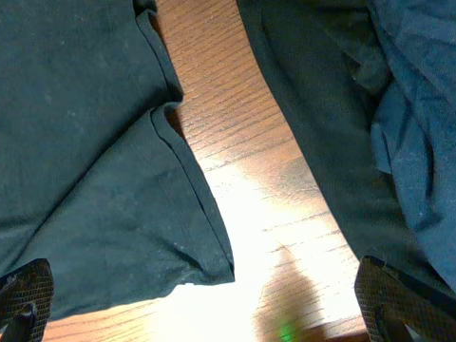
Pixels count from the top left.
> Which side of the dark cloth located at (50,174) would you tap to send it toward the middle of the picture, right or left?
Left.
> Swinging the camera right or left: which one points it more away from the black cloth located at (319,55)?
Left.
